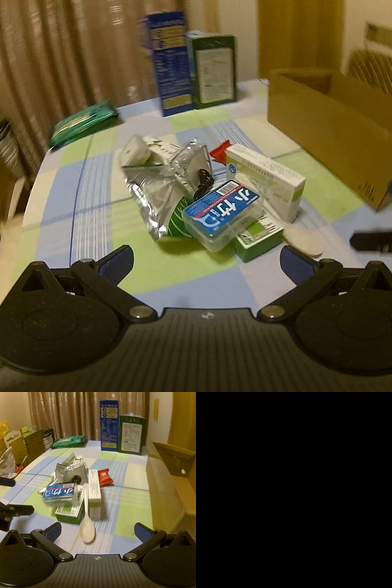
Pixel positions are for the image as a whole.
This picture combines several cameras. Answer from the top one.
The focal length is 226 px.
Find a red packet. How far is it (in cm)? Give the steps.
Position in the image: (218, 152)
Edges: (216, 162), (222, 142)
Apparent size = sqrt((222 - 216)^2 + (162 - 142)^2) = 21 px
Actual size: about 3.6 cm
Distance = focal length * actual size / apparent size = 226 * 3.6 / 21 = 38.7 cm
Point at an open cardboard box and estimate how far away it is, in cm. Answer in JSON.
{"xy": [339, 135], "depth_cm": 30.7}
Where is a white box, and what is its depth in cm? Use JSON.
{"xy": [266, 181], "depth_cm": 27.1}
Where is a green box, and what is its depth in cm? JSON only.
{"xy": [257, 241], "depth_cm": 23.6}
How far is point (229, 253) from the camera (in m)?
0.261
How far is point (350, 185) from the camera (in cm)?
32.0
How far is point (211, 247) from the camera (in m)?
0.222
